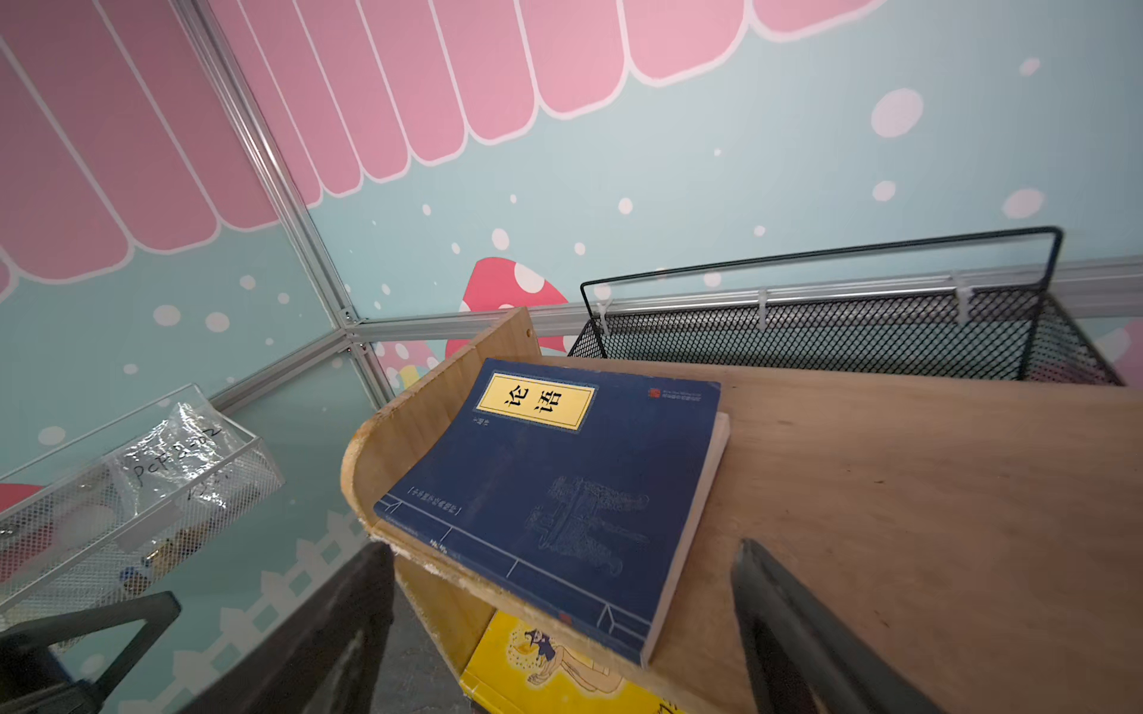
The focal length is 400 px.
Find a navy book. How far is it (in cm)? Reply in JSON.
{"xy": [557, 489], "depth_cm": 21.6}
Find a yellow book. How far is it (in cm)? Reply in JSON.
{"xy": [525, 675], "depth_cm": 30.2}
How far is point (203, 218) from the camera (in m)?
0.594
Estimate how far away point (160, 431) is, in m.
0.508
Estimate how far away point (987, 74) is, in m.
0.277
